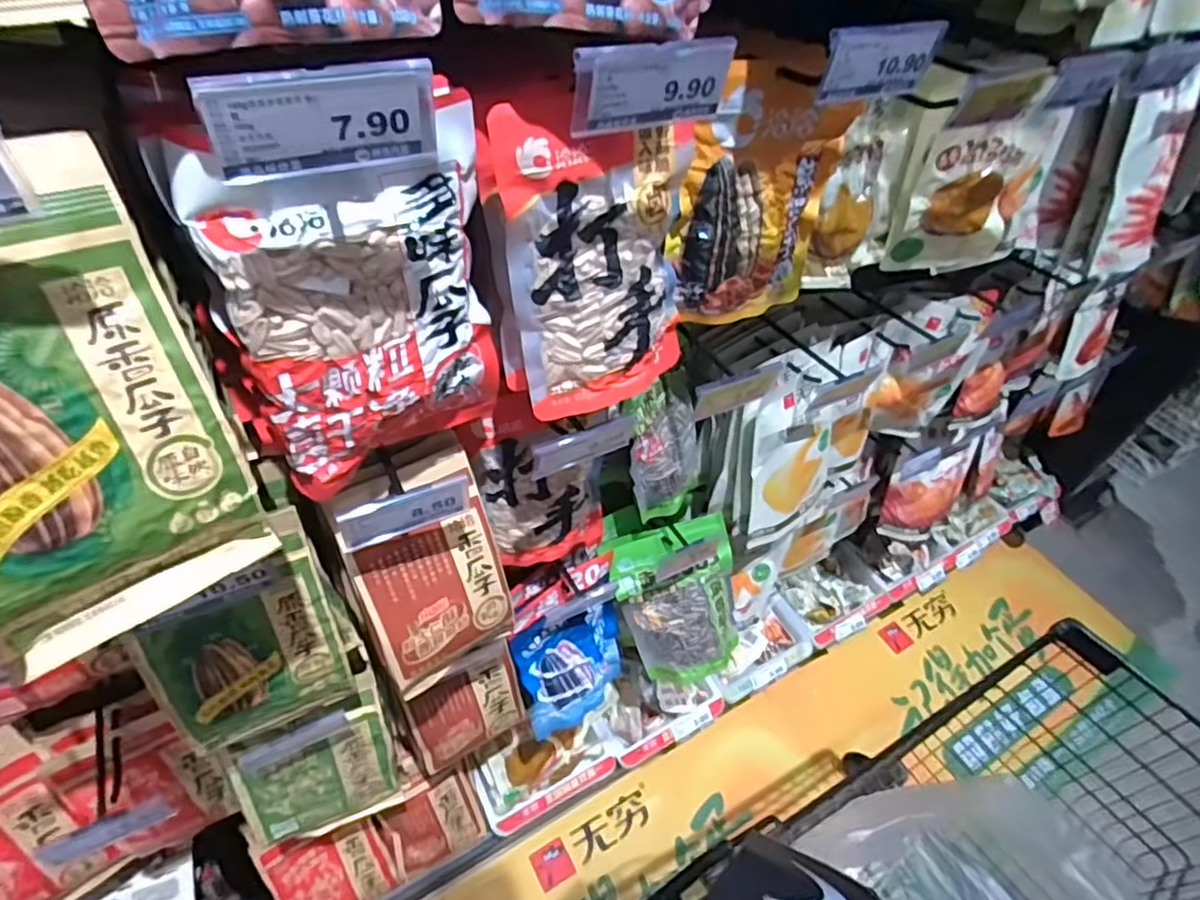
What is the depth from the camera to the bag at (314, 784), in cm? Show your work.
Edges: (240, 806), (393, 745)
Real span parallel to the image plane ≈ 20.1 cm
Span in pixels = sqrt((393 - 240)^2 + (806 - 745)^2) = 165 px
Focal length ≈ 640 px
Distance from the camera = focal length * real span / span in pixels = 640 * 20.1 / 165 = 78.0 cm
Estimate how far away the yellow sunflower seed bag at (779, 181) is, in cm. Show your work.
Edges: (806, 45), (703, 324)
Real span parallel to the image plane ≈ 27.0 cm
Span in pixels = sqrt((806 - 703)^2 + (324 - 45)^2) = 297 px
Distance from the camera = focal length * real span / span in pixels = 640 * 27.0 / 297 = 58.2 cm
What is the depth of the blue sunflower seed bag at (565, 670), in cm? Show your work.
Edges: (543, 619), (572, 728)
Real span parallel to the image plane ≈ 16.1 cm
Span in pixels = sqrt((572 - 543)^2 + (728 - 619)^2) = 113 px
Distance from the camera = focal length * real span / span in pixels = 640 * 16.1 / 113 = 91.2 cm
